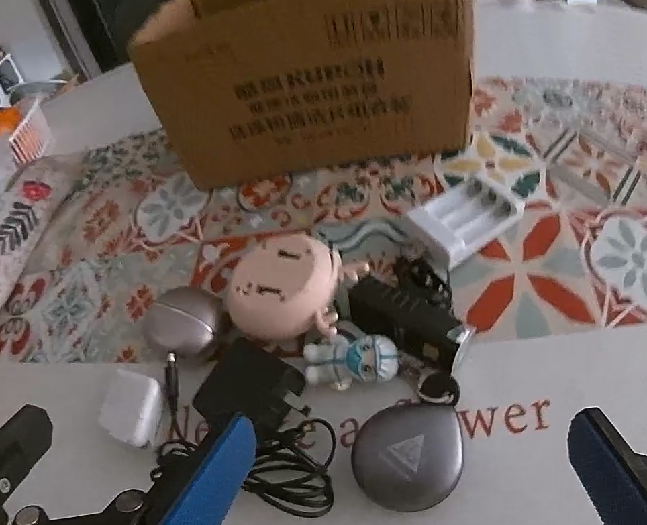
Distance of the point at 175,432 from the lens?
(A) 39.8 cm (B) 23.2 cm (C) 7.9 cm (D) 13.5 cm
B

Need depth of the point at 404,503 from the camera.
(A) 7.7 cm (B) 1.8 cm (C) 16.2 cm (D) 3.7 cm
C

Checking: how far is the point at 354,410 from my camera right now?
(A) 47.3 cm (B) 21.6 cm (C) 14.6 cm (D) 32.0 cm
B

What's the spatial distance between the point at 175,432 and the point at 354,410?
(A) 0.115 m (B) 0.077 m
A

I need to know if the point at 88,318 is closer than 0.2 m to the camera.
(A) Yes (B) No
B

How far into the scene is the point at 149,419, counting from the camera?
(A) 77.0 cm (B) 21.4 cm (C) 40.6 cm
B

